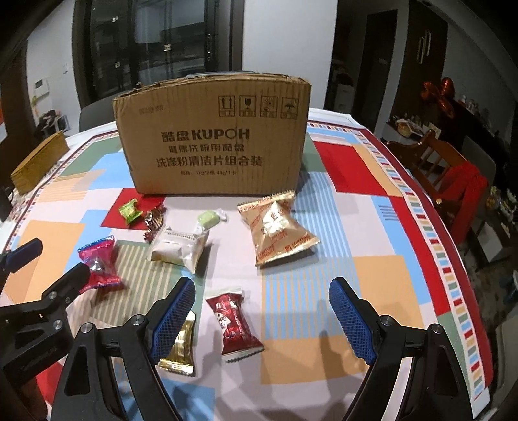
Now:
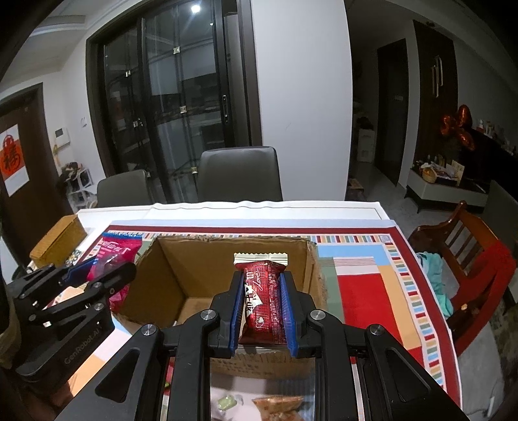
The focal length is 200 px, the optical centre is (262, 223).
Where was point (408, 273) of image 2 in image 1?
[378, 152]
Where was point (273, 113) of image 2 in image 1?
[254, 52]
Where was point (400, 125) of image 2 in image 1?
[380, 84]
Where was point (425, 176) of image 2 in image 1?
[401, 129]
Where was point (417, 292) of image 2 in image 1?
[388, 164]
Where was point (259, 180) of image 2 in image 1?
hidden
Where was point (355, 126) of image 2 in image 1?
[334, 80]
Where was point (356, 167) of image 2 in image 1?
hidden
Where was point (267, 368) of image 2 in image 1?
[257, 138]
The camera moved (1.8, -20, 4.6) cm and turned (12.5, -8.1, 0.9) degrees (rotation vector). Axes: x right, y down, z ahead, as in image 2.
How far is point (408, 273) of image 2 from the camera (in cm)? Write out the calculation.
Same point in image 1: (378, 152)
Lens distortion: too large to triangulate
Estimated depth ≈ 34.5 cm
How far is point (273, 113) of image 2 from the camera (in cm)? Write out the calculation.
Same point in image 1: (254, 52)
Lens distortion: too large to triangulate
Estimated depth ≈ 112.0 cm
